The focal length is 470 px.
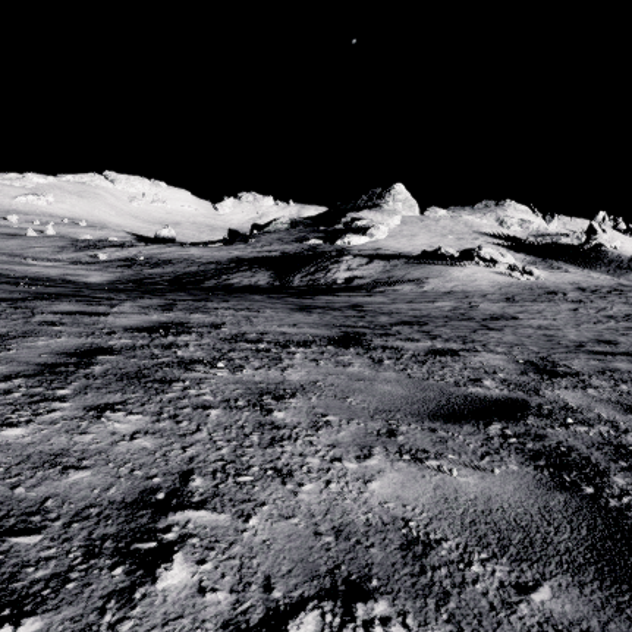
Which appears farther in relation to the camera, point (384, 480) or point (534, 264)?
point (534, 264)

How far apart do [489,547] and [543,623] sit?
1.00ft

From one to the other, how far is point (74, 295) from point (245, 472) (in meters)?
5.89

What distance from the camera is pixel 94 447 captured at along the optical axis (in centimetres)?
178

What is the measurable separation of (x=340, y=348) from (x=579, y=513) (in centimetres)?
320

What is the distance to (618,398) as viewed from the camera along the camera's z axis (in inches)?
171

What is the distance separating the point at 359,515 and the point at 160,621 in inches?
30.0

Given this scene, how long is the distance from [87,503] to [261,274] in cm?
2827

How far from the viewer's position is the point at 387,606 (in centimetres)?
124

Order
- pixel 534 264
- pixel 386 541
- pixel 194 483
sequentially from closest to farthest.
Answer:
1. pixel 386 541
2. pixel 194 483
3. pixel 534 264

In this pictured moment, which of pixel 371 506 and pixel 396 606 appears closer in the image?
pixel 396 606

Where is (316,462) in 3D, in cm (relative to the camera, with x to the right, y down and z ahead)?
(-1, 60, 199)

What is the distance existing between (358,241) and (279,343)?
50831 millimetres

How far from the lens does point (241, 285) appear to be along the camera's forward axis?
2605 cm

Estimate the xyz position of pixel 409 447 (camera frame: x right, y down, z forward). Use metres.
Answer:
(0.43, 0.61, 2.33)

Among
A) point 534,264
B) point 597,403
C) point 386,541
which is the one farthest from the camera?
point 534,264

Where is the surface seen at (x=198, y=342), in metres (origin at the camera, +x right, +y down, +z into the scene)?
(-1.08, 0.23, 4.23)

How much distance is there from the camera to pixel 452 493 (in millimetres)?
1924

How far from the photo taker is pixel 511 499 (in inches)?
77.2

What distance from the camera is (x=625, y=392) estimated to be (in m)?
4.70

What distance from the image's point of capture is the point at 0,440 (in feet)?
5.60

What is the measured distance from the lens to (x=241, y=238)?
209 feet

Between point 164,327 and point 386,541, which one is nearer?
point 386,541
